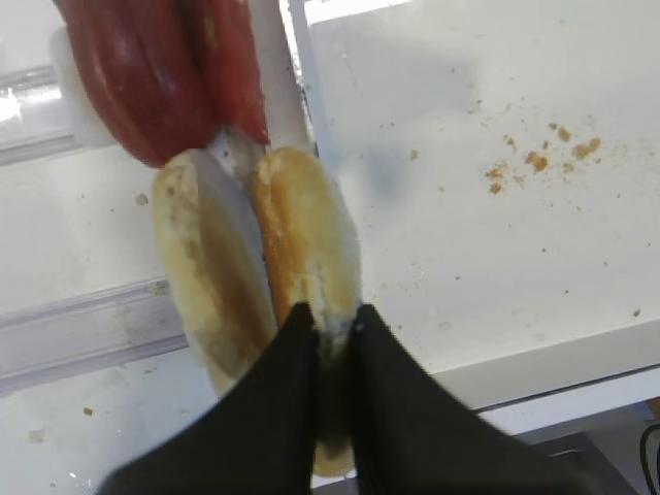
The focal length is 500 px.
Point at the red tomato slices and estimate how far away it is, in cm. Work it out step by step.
Pixel: (155, 73)
Edges: (84, 87), (256, 59)
Apparent size = √((256 - 84)² + (87 - 59)²) = 174 px
Actual size ≈ 5.5 cm
Distance = focal length · actual size / apparent size = 500 · 5.5 / 174 = 15.8 cm
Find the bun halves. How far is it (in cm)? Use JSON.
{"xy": [306, 235], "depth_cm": 10.7}
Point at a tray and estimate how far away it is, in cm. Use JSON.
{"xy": [537, 357], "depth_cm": 26.0}
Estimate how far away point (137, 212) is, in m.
0.230
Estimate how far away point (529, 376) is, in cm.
25.3
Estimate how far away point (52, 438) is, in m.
0.251
